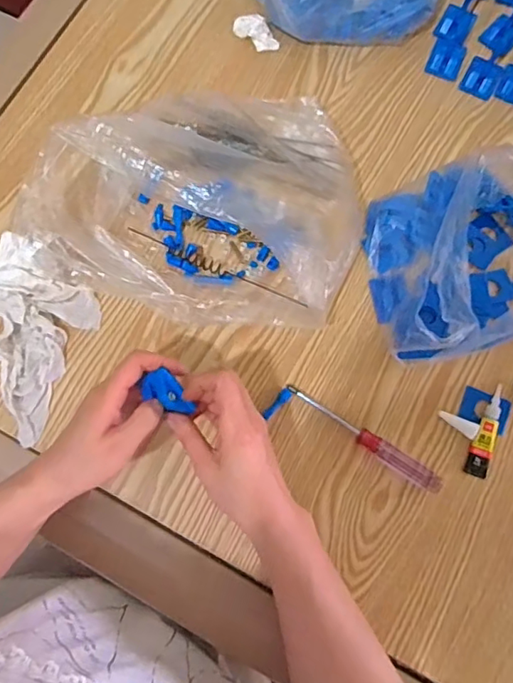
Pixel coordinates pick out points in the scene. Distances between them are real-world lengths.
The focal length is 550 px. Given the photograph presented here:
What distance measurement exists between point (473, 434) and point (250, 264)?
253 millimetres

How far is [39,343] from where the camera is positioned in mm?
492

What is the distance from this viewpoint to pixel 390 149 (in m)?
0.568

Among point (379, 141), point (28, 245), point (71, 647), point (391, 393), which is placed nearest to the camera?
point (71, 647)

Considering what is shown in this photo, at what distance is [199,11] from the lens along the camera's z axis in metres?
0.600

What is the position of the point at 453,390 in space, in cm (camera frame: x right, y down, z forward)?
(18.0, 4.5, 51.1)

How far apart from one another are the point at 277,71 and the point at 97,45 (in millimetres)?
200

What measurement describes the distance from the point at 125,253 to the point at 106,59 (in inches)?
9.80

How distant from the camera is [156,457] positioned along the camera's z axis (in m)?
0.485

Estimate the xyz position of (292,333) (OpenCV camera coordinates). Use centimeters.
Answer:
(3.4, -0.8, 51.5)

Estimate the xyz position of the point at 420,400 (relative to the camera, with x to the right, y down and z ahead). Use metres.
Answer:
(0.149, 0.053, 0.509)

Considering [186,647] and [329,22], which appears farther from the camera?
[329,22]

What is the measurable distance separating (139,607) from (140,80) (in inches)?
20.53

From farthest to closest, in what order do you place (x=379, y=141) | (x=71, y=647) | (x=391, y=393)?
(x=379, y=141) > (x=391, y=393) > (x=71, y=647)

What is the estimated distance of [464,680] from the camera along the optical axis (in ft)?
1.505

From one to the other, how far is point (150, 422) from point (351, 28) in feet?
1.478

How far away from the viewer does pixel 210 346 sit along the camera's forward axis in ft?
1.675

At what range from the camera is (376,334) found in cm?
51.9

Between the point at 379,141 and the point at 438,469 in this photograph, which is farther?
the point at 379,141

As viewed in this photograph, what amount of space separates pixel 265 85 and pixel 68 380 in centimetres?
37.1

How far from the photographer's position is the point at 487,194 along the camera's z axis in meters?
0.508

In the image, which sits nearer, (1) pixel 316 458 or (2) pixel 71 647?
(2) pixel 71 647

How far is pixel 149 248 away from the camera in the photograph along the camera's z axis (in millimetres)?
529
